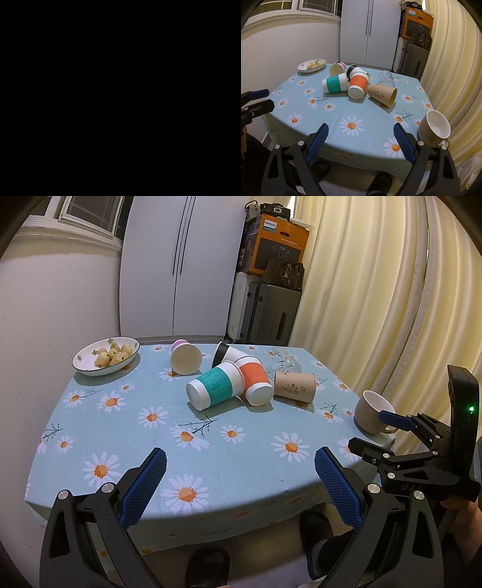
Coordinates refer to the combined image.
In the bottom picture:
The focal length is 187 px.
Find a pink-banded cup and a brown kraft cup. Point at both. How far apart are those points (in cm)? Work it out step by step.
Pink-banded cup: at (185, 357), depth ≈ 40.4 cm
Brown kraft cup: at (295, 386), depth ≈ 38.0 cm
Gap in the image plane ≈ 25.0 cm
Depth gap = 40.4 − 38.0 = 2.4 cm
Straight-line distance = √(gap in the image plane² + depth gap²) = √(25.0² + 2.4²) = 25.1 cm
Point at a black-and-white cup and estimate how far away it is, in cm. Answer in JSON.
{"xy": [224, 352], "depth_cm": 41.4}
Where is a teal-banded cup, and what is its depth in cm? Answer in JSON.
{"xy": [214, 389], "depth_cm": 31.8}
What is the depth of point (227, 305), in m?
1.562
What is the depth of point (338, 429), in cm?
35.9
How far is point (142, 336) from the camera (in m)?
1.459
